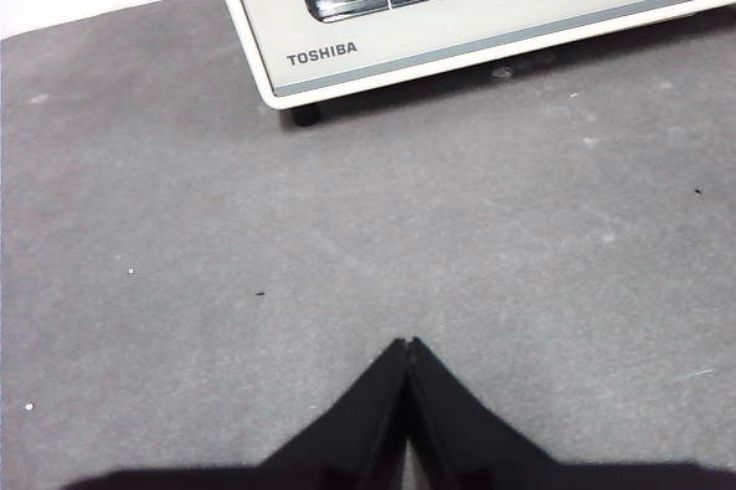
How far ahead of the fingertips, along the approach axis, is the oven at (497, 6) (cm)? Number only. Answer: 26.9
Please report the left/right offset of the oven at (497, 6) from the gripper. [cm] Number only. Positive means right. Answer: 5.4
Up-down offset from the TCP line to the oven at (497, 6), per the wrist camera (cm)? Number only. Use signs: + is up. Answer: 8.5
